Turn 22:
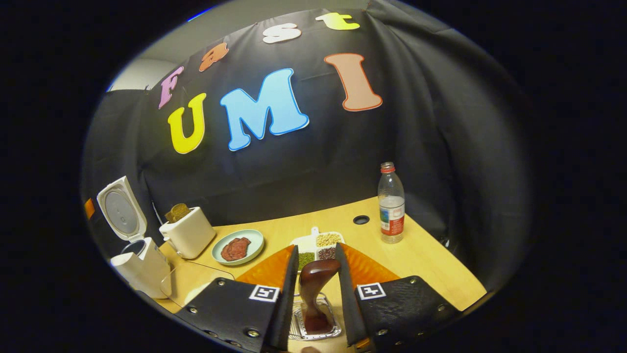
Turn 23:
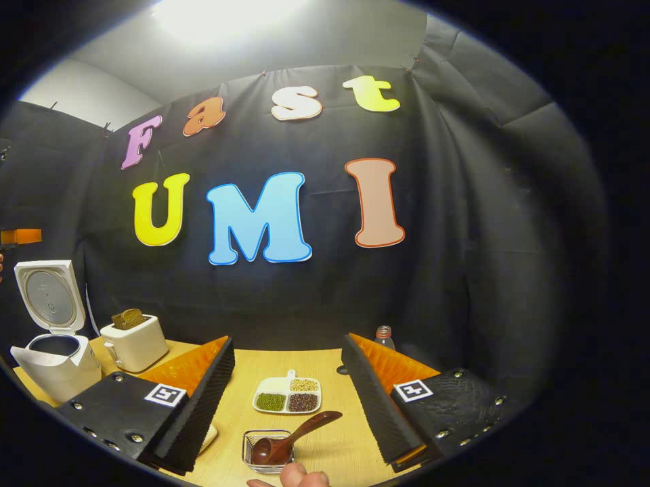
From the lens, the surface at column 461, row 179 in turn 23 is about 56.8 cm away.
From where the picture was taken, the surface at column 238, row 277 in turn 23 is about 65.5 cm away.
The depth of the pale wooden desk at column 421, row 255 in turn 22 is 26.4 cm.
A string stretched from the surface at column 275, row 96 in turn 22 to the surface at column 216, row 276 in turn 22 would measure 73.6 cm.
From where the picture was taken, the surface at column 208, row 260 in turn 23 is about 65.7 cm away.
